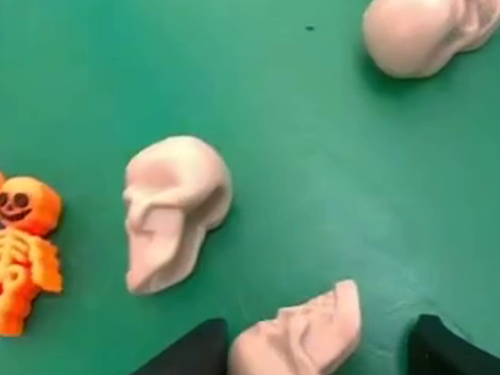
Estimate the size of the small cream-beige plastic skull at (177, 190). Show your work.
Physical size ≈ 3.0 cm
Edge pixels: (175, 136), (181, 279)
Size in pixels = √((181 − 175)² + (279 − 136)²) = 143 px
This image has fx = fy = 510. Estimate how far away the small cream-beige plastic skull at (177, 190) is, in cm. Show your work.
Depth = focal length × physical size / size in pixels = 510 × 3.0 / 143 = 10.7 cm
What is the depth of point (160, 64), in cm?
12.9
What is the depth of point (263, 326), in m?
0.098
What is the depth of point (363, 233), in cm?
11.5
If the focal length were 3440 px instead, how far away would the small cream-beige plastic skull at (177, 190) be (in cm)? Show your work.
Depth = focal length × physical size / size in pixels = 3440 × 3.0 / 143 = 72.2 cm
